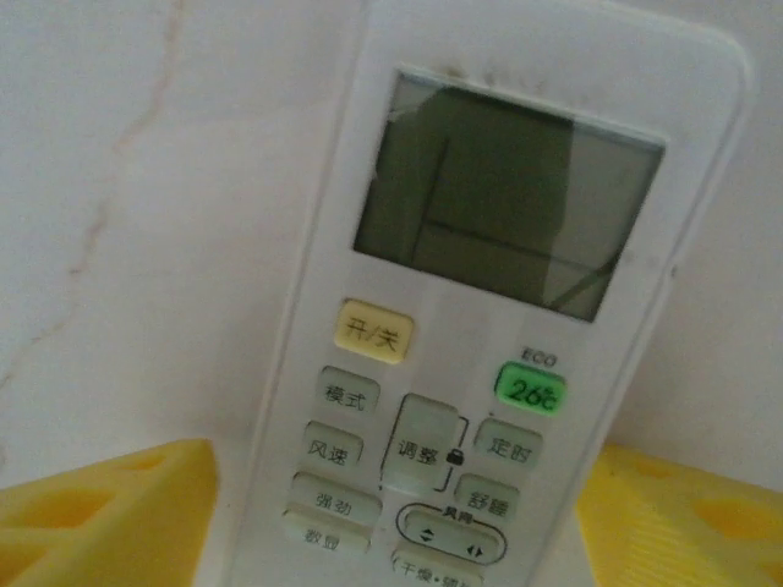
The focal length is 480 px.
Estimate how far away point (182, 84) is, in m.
0.087
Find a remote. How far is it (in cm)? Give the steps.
Pixel: (489, 306)
Endpoints: (302, 264), (638, 351)
Apparent size = √((638 − 302)² + (351 − 264)²) = 347 px
Real size ≈ 5.6 cm
Depth = focal length × real size ÷ apparent size = 480 × 5.6 ÷ 347 = 7.7 cm
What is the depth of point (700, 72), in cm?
6.8
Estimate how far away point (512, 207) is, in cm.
7.2
